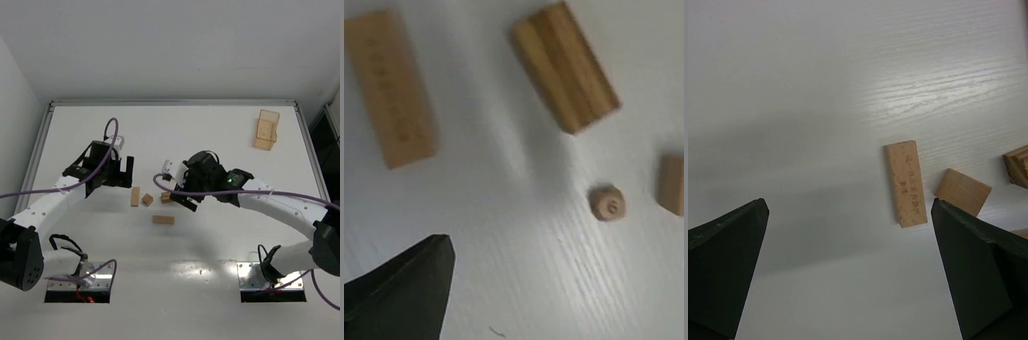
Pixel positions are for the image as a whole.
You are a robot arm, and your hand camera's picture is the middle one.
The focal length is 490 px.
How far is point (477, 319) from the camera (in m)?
0.276
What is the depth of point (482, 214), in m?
0.268
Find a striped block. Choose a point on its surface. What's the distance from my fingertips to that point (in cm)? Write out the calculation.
Where the fingertips would meet: at (564, 254), depth ≈ 14.9 cm
Striped block: at (565, 66), depth ≈ 23.8 cm
Ahead = object depth - fingertip depth = 23.8 - 14.9 = 8.9 cm
Right of the fingertips ≈ -0.1 cm
Down from the fingertips ≈ -7.9 cm
Total distance = √(ahead² + right² + down²) = √(8.9² + (-0.1)² + (-7.9)²) = 11.9 cm
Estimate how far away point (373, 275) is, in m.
0.109
